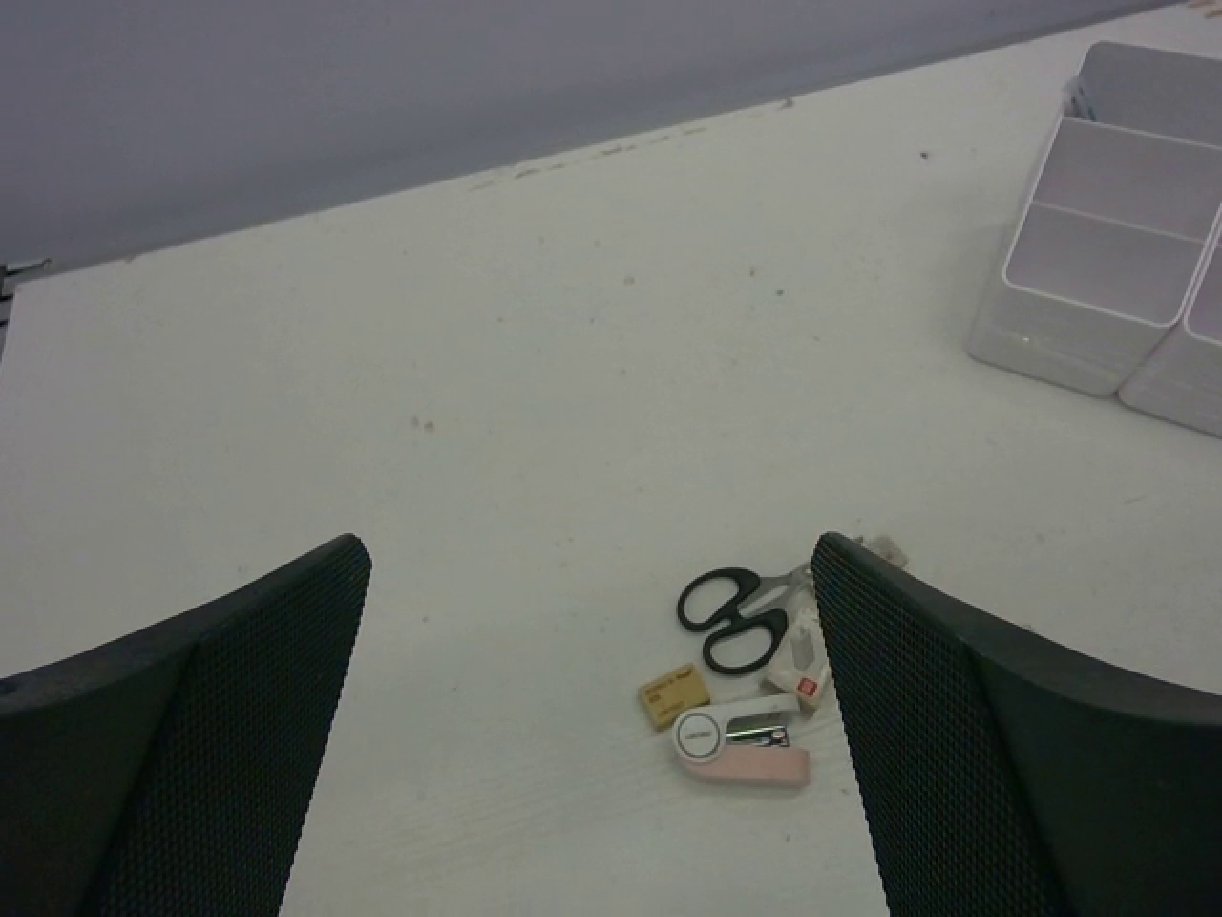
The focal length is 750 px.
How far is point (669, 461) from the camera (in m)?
0.466
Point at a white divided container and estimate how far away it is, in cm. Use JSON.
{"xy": [1117, 268], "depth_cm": 43.9}
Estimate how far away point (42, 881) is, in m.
0.069
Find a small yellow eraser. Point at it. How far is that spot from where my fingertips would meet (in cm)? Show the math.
Where the fingertips would meet: pixel (581, 587), depth ~ 14.8 cm
Small yellow eraser: pixel (669, 694), depth ~ 38.1 cm
Ahead = object depth - fingertip depth = 38.1 - 14.8 = 23.3 cm
Right of the fingertips ~ 3.2 cm
Down from the fingertips ~ 9.4 cm
Distance = sqrt(ahead**2 + right**2 + down**2) = sqrt(23.3**2 + 3.2**2 + 9.4**2) = 25.3 cm
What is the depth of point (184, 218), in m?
0.618
